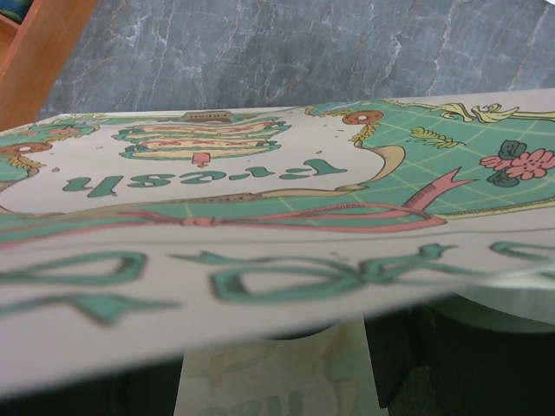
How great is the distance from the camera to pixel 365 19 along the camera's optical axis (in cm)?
30.4

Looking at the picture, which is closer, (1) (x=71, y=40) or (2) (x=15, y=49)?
(2) (x=15, y=49)

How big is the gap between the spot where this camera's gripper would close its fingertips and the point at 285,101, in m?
0.197

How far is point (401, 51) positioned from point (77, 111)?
1.014 feet

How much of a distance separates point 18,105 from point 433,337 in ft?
1.242

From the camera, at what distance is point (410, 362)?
8.8 centimetres

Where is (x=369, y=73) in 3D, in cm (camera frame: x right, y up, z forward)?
(7.8, 12.2, 30.3)

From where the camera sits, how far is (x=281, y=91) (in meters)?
0.309

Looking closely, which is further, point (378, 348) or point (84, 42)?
point (84, 42)

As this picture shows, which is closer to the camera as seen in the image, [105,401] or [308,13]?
[105,401]

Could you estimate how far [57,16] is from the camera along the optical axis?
297 millimetres

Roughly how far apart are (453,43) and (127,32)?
30.3cm

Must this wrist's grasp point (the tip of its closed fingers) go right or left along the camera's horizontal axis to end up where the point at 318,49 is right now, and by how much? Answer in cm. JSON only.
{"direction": "right", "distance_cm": 3.4}

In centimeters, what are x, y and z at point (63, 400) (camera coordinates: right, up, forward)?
(-3.9, -3.5, 6.1)

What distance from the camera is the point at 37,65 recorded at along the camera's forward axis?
30.3cm

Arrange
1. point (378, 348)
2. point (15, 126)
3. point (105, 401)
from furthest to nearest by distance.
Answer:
point (15, 126)
point (378, 348)
point (105, 401)

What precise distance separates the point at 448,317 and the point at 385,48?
0.291 m

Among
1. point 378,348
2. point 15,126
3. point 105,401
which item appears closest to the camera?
point 105,401

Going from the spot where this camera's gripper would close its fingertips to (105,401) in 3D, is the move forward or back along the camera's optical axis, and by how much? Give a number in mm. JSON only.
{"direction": "back", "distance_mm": 77}

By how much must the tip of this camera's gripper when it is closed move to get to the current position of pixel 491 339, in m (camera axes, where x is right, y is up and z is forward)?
(0.035, -0.002, -0.095)

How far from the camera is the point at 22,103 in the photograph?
0.309m

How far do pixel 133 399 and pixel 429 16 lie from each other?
0.350 metres

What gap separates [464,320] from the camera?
0.067 meters

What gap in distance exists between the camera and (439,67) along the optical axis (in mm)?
298

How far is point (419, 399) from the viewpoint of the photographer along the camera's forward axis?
84 mm

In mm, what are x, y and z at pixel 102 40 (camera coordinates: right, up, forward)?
(-174, 163, 324)

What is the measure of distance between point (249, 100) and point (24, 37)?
0.192 meters
